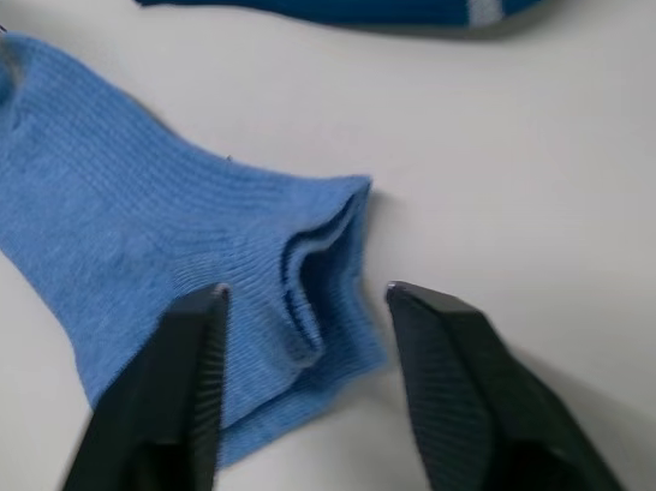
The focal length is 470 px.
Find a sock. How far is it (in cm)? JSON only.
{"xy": [118, 217], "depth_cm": 17.2}
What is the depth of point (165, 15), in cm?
21.1
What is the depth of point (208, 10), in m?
0.202
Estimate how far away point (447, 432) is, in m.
0.069
